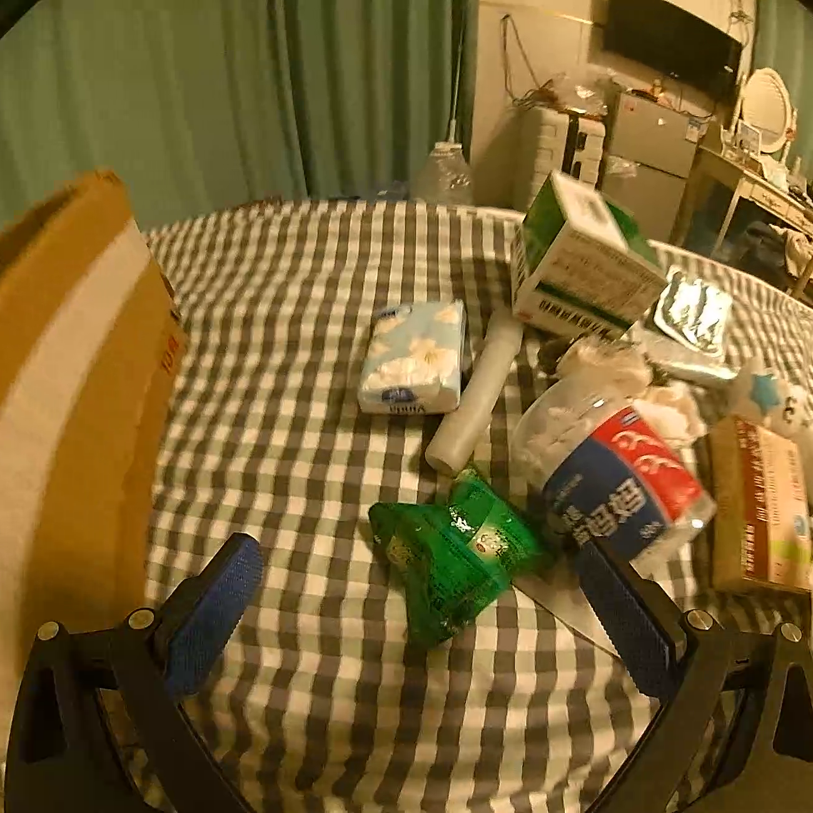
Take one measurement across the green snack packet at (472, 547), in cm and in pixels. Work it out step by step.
Real size ~ 5.5 cm
Edge pixels: (400, 576), (526, 527)
Size in the image = sqrt((526 - 400)**2 + (576 - 527)**2) = 135 px
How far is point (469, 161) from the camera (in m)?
1.442
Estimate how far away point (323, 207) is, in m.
0.302
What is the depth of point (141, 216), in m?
0.673
